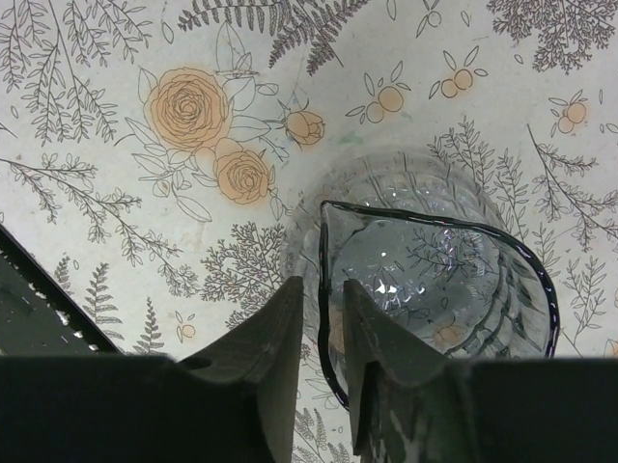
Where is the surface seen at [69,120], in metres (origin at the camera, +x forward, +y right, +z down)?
(0.207, -0.117, -0.054)

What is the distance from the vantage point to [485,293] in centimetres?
21.6

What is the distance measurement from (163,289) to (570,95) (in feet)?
0.759

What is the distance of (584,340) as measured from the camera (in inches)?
9.09

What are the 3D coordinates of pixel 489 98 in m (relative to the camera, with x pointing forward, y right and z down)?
(0.203, 0.089, -0.066)

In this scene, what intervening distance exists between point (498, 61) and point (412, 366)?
0.182 meters

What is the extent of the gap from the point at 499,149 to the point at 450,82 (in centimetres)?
4.2

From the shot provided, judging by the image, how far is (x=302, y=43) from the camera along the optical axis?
19.8cm

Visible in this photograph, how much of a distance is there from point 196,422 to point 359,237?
0.180 meters

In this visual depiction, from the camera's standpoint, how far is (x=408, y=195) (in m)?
0.211

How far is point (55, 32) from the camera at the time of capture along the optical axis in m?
0.198

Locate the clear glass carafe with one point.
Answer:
(452, 280)

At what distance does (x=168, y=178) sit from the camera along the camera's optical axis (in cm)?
21.3

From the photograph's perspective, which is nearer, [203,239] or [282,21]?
[282,21]

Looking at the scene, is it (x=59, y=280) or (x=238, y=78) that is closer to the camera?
(x=238, y=78)

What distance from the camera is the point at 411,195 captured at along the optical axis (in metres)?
0.211

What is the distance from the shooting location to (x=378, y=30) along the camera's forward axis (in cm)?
19.7
